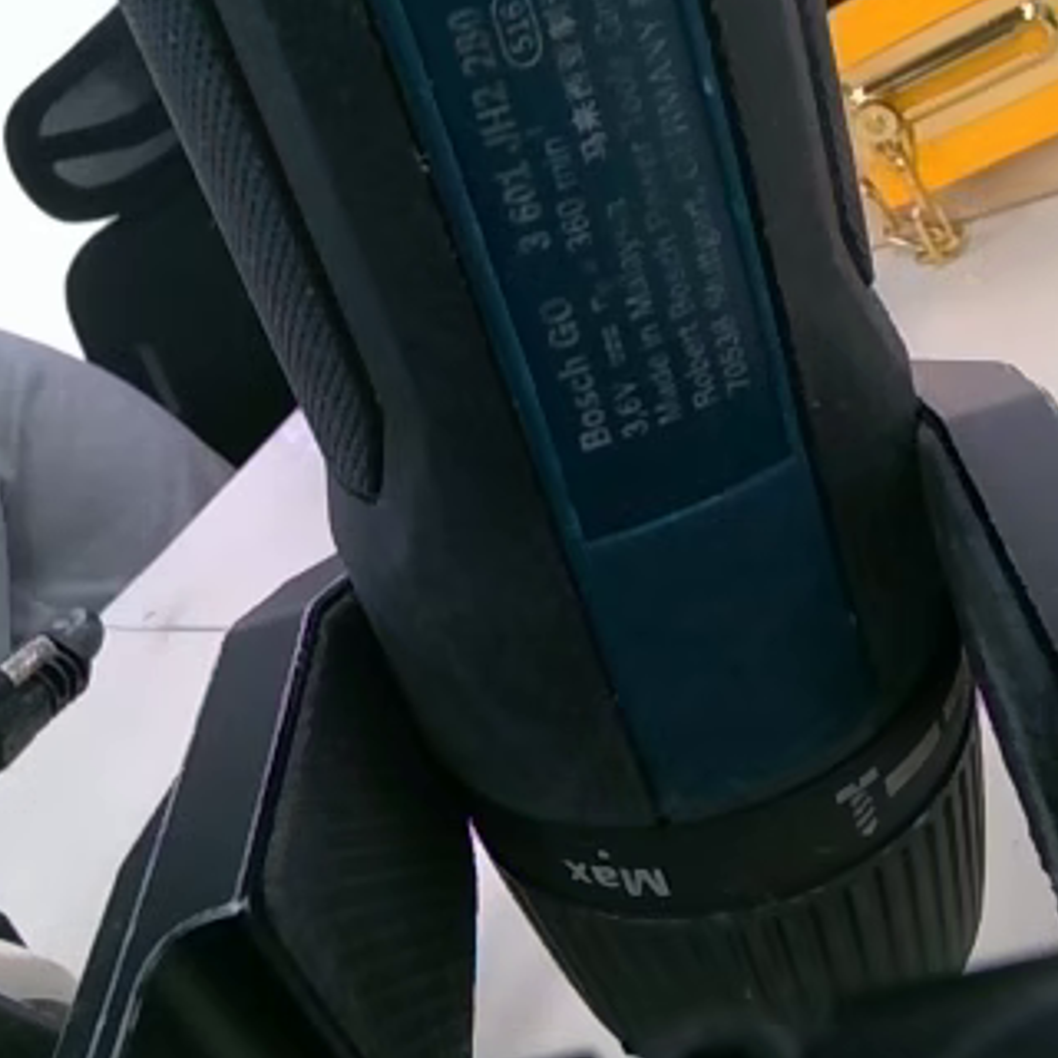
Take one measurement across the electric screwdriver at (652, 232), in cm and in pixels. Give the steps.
Actual size ≈ 3.1 cm
Opposite edges: (293, 380), (847, 153)
Size in pixels = sqrt((847 - 293)^2 + (380 - 153)^2) = 599 px
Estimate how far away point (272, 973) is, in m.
0.061
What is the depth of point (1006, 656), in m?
0.064
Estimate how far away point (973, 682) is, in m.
0.080
